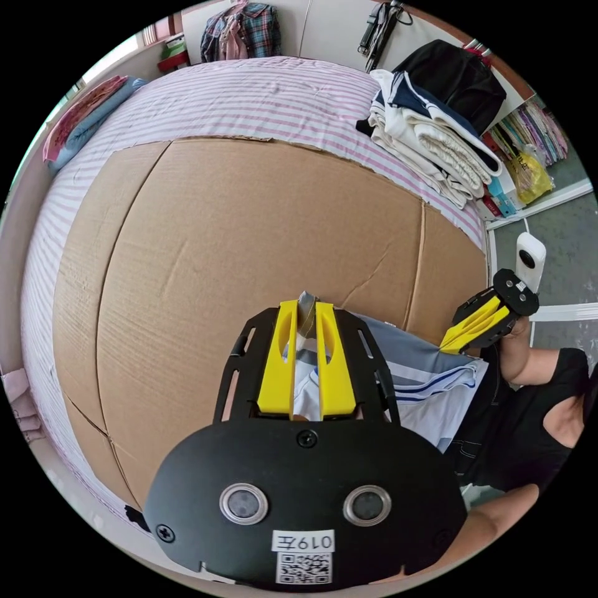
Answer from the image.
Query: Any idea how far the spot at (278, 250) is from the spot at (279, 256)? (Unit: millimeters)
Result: 9 millimeters
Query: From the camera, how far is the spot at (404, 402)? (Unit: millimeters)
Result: 221 millimeters
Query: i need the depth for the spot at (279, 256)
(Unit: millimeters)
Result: 236 millimeters
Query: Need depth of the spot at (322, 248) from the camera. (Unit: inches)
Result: 9.6 inches
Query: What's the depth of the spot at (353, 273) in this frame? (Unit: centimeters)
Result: 24.8 centimeters
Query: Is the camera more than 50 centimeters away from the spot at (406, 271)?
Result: no
